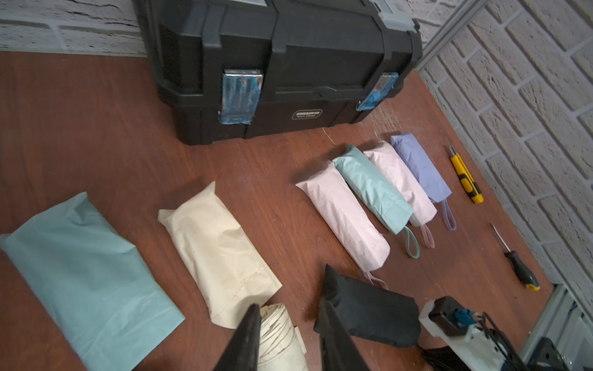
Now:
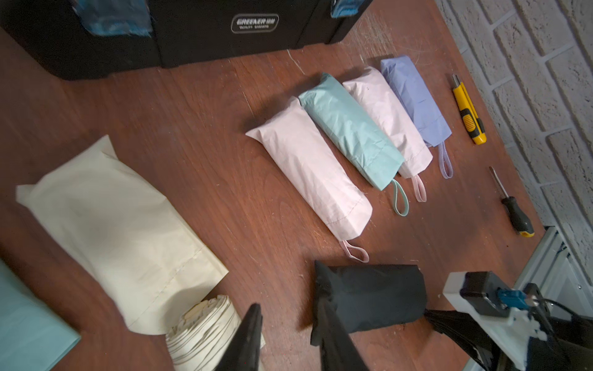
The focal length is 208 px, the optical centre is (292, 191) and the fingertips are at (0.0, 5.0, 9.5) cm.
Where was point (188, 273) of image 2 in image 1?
[253, 283]
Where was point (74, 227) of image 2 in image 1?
[191, 240]
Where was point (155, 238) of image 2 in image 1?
[233, 254]
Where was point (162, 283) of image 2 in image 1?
[235, 289]
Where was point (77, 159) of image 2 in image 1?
[199, 194]
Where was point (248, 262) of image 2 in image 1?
[294, 281]
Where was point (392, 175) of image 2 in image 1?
[404, 223]
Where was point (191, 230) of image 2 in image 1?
[256, 251]
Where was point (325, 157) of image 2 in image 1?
[353, 205]
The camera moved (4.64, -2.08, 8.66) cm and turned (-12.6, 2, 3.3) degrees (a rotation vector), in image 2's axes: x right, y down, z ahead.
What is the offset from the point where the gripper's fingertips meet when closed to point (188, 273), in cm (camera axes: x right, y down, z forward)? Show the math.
Match in image 1: (253, 283)
Lens distortion: small
With the camera's turn undone = (253, 283) rotated by (12.6, -2, -3.3) degrees = (252, 235)
Shift in x = 252 - 188 = 64 px
Pixels from centre = 252 - 292 = -40 px
Depth = (focal length × move right - pixels from centre × move ahead) / shift = (208 × 4.64 - (-40) × 8.66) / 64 = (965.12 - (-346.4)) / 64 = 1311.52 / 64 = 20.5 cm
Right of the camera ≈ -10.2 cm
Down from the camera ≈ 7.6 cm
Offset = (right, down, depth) - fingertips = (-10.2, 7.6, 20.5) - (0.0, 5.0, 9.5) = (-10.2, 2.6, 11.0) cm
Between the fingers? no
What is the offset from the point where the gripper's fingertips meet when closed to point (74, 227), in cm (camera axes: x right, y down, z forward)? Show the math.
Match in image 1: (191, 240)
Lens distortion: small
With the camera's turn undone = (191, 240) rotated by (12.6, -2, -3.3) degrees = (187, 200)
Shift in x = 187 - 74 = 113 px
Pixels from centre = 187 - 292 = -105 px
Depth = (focal length × move right - pixels from centre × move ahead) / shift = (208 × 4.64 - (-105) × 8.66) / 113 = (965.12 - (-909.3)) / 113 = 1874.42 / 113 = 16.6 cm
Right of the camera ≈ -17.4 cm
Down from the camera ≈ 2.7 cm
Offset = (right, down, depth) - fingertips = (-17.4, 2.7, 16.6) - (0.0, 5.0, 9.5) = (-17.4, -2.3, 7.1) cm
Between the fingers? no
